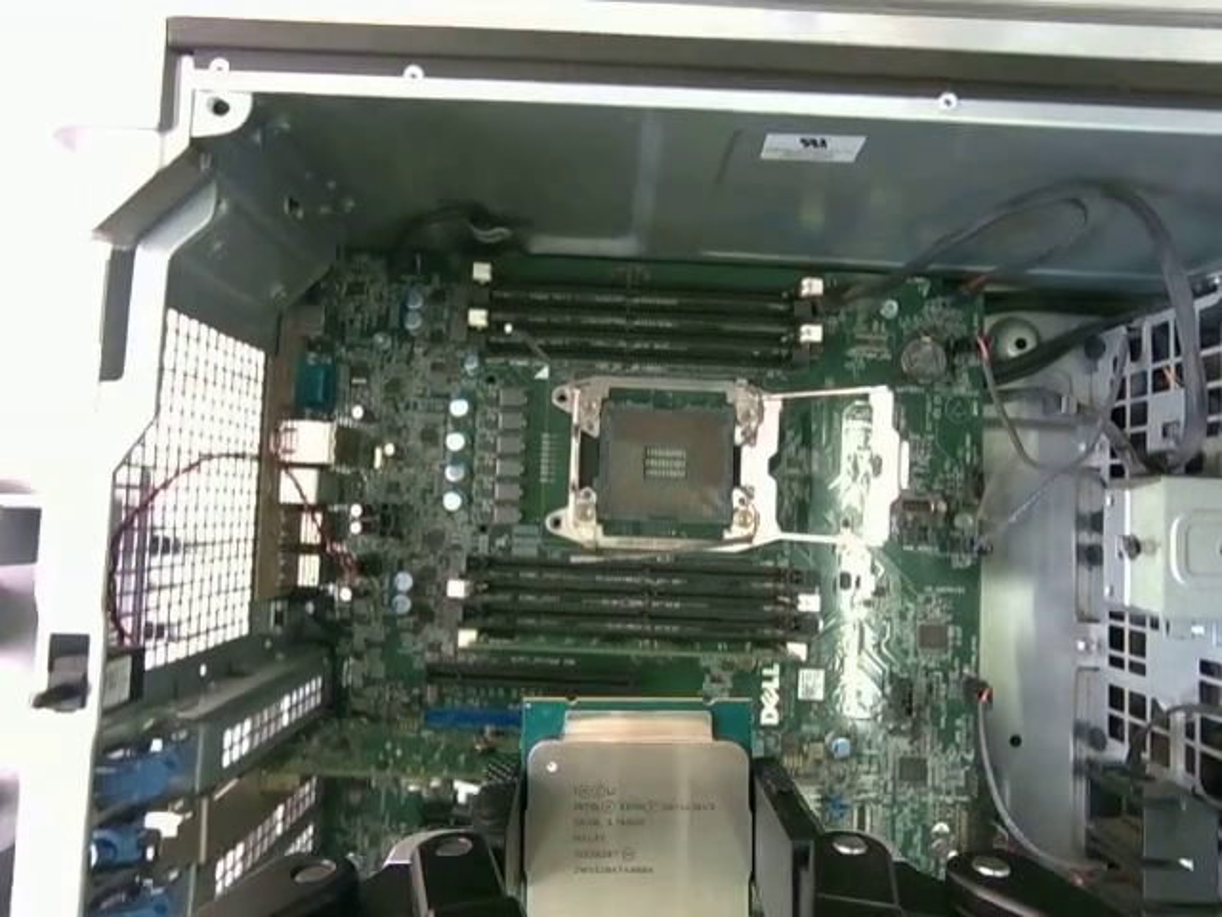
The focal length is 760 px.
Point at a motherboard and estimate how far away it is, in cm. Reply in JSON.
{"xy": [638, 478], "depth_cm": 33.3}
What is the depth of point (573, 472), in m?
0.330
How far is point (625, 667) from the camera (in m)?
0.330
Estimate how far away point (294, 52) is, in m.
0.192
